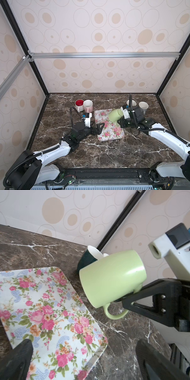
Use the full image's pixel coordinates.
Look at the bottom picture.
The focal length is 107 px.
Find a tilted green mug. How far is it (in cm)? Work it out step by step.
Pixel: (111, 278)
Endpoints: (92, 305), (123, 251)
Size in pixels = sqrt((123 - 92)^2 + (305 - 251)^2) = 62 px
Physical size ≈ 11.0 cm
Depth = focal length * physical size / size in pixels = 107 * 11.0 / 62 = 19.0 cm
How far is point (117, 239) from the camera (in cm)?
75.5
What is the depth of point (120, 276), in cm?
18.0
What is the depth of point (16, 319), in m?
0.23
